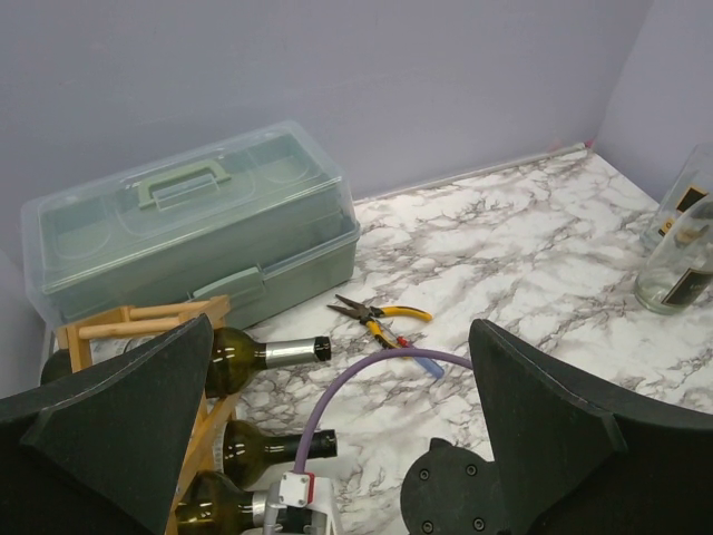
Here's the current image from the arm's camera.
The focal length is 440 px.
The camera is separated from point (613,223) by 81.5 cm.
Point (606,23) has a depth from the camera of 79.5 cm.
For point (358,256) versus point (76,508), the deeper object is point (358,256).
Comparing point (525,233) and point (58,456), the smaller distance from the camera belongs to point (58,456).
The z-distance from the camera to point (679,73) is 78.8 cm.
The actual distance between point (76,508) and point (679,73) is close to 103.5 cm.
